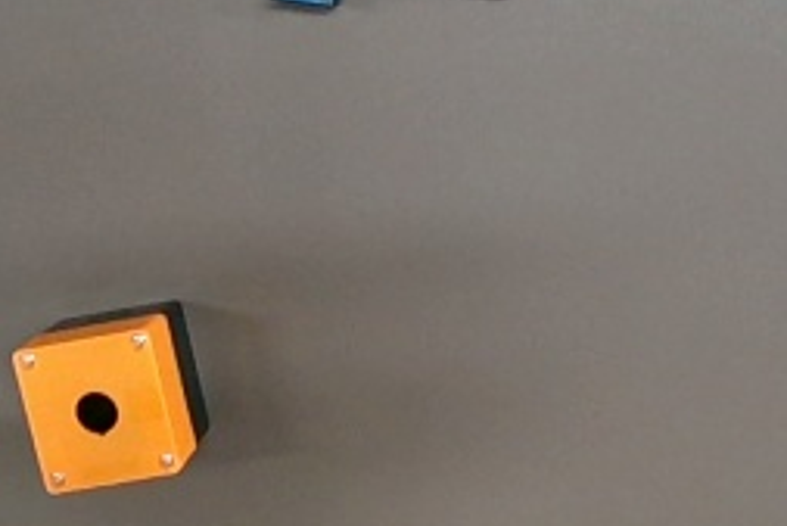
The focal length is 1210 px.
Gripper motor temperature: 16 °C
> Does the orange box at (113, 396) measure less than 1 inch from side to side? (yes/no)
no
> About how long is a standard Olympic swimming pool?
50 metres
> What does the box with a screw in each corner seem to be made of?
It seems to be made of plastic.
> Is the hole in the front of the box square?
No, it's round.
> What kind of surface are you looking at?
A plain grey surface
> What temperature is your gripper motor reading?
16 °C
